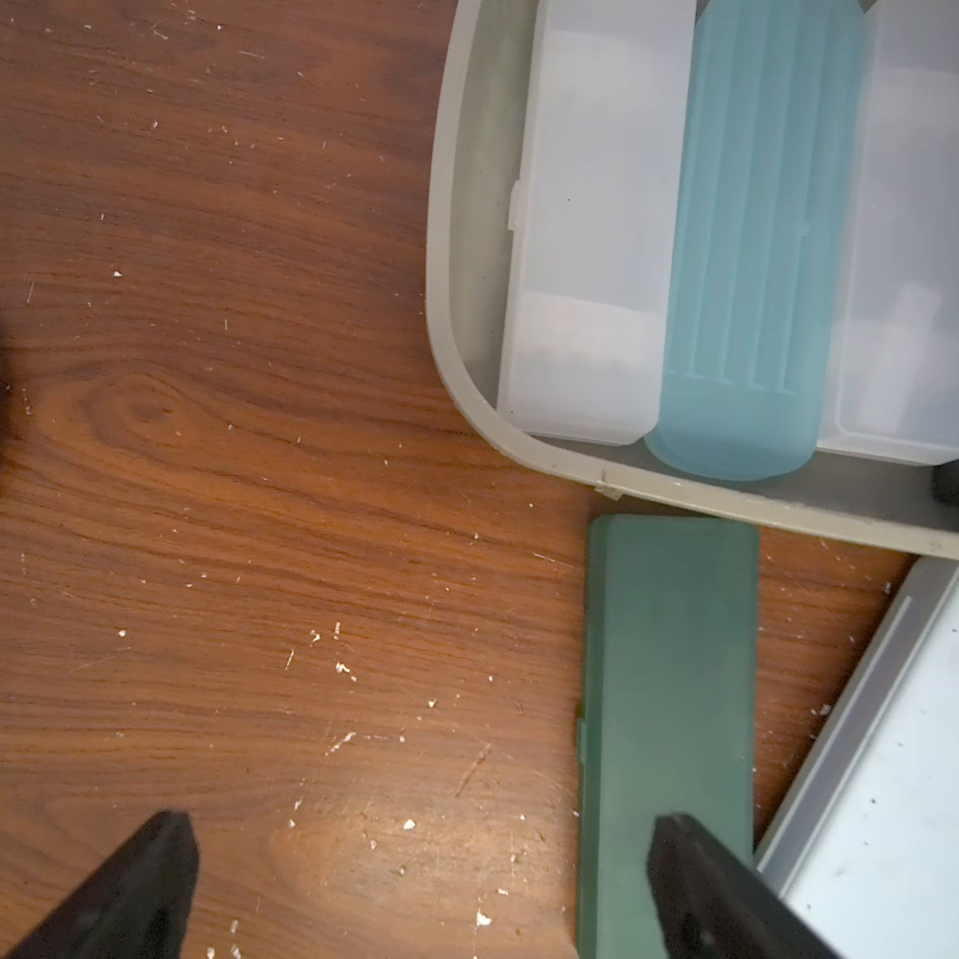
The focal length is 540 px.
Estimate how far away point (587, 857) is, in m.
0.241
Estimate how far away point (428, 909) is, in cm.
25.2
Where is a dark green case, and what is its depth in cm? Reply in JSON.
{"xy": [669, 727], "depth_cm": 23.5}
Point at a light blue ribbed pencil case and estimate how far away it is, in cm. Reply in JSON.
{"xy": [775, 51], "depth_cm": 24.5}
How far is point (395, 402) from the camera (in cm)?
26.1
